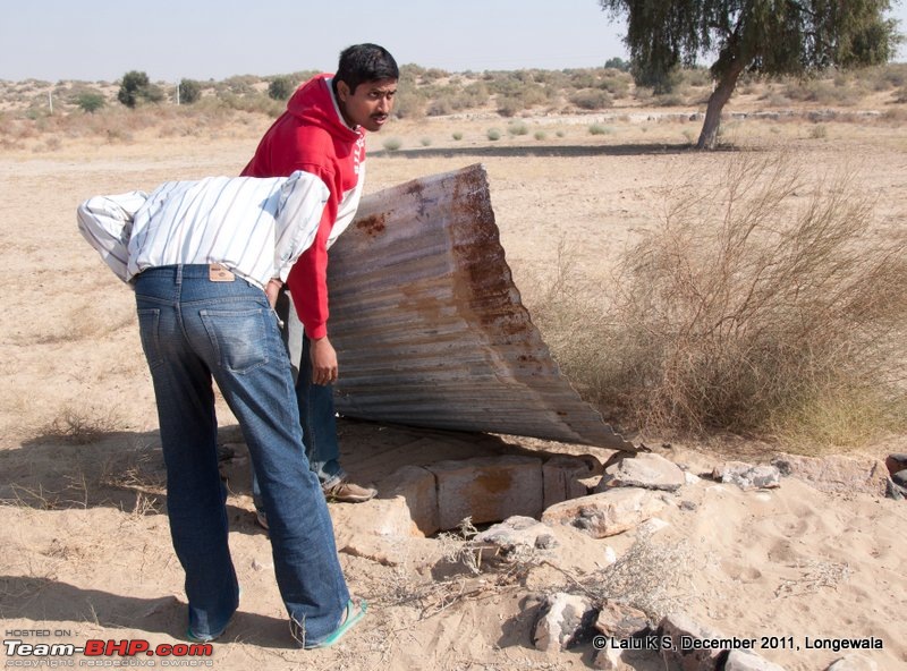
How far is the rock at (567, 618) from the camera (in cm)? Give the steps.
Edge pixels: (575, 594), (548, 652)
Real span ≈ 20.4 cm
Span in the image = √((575 − 548)² + (652 − 594)²) = 64 px
Focal length ≈ 910 px
Depth = focal length × real span ÷ span in the image = 910 × 20.4 ÷ 64 = 290.1 cm
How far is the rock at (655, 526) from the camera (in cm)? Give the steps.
Edge pixels: (639, 534), (668, 522)
Real span ≈ 12.8 cm
Span in the image = √((668 − 639)² + (534 − 522)²) = 31 px
Depth = focal length × real span ÷ span in the image = 910 × 12.8 ÷ 31 = 375.7 cm
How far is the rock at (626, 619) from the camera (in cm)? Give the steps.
Edge pixels: (599, 609), (650, 630)
Real span ≈ 17.3 cm
Span in the image = √((650 − 599)² + (630 − 609)²) = 55 px
Depth = focal length × real span ÷ span in the image = 910 × 17.3 ÷ 55 = 286.2 cm
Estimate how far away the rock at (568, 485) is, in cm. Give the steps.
Edge pixels: (542, 476), (601, 476)
Real span ≈ 30.0 cm
Span in the image = 601 − 542 = 59 px
Depth = focal length × real span ÷ span in the image = 910 × 30.0 ÷ 59 = 462.7 cm
